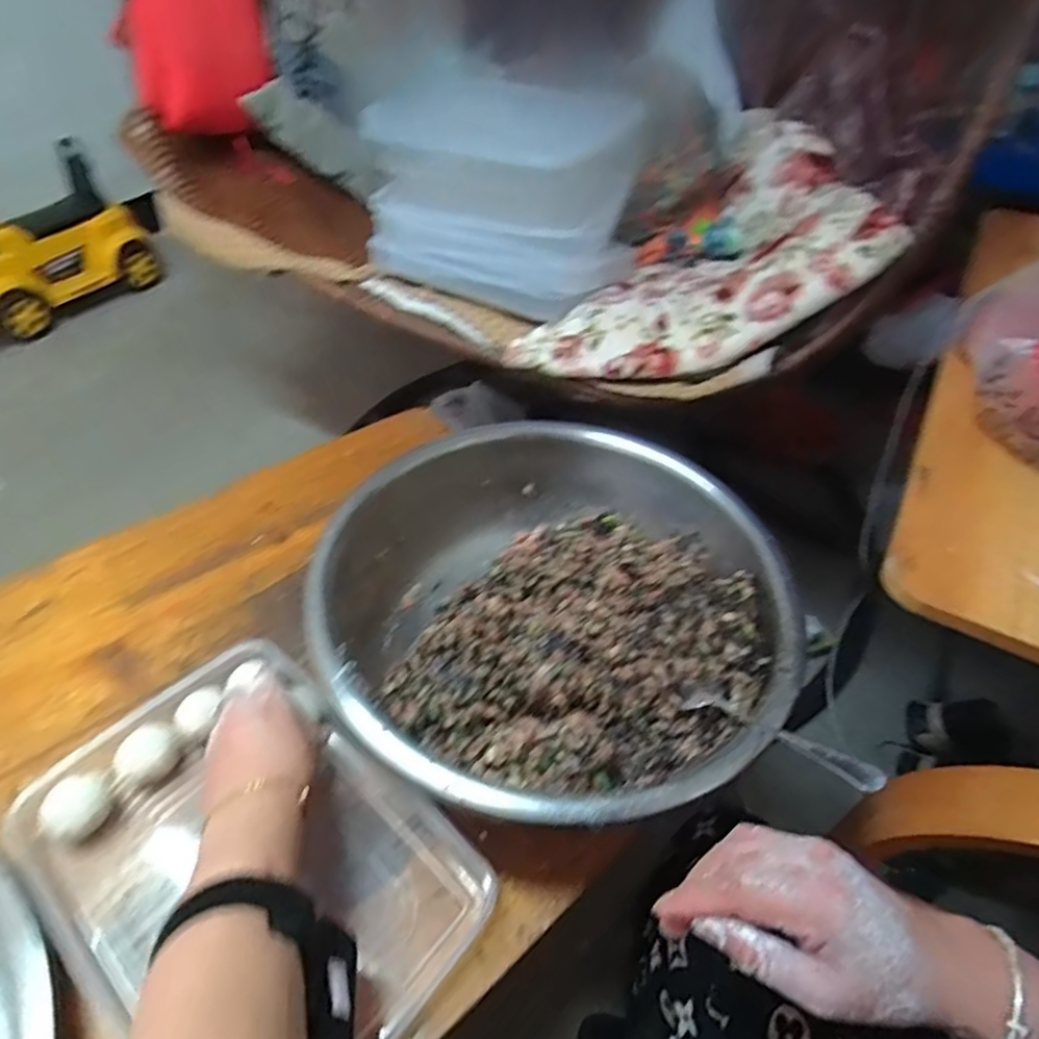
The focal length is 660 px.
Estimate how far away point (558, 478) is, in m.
0.510
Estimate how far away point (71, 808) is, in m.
0.475
